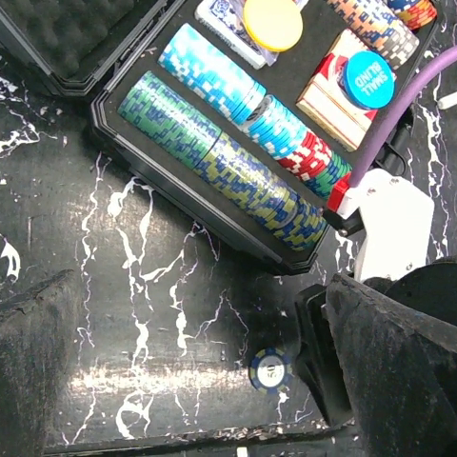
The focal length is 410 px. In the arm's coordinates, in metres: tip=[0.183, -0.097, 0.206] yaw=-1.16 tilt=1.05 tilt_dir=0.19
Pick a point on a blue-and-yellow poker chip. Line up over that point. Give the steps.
Blue-and-yellow poker chip: at (270, 367)
Spot straight below the gripper: (118, 284)
Offset right in the image ≈ 0.136 m
Offset up in the image ≈ -0.072 m
Image right, in the arm's axes = (cos(yaw), sin(yaw)) = (cos(-1.16), sin(-1.16)) = (0.399, -0.917)
Image up, in the arm's axes = (-sin(yaw), cos(yaw)) = (0.917, 0.399)
Move = offset right × image right + offset up × image up = 0.136 × (0.399, -0.917) + (-0.072) × (0.917, 0.399) = (-0.012, -0.153) m
New position = tip + move = (0.183, -0.097) + (-0.012, -0.153) = (0.171, -0.250) m
Distance to move = √((-0.012)² + (-0.153)²) = 0.153 m
Lined up to begin with (within 0.02 m)? 0.153 ≥ 0.02, so no
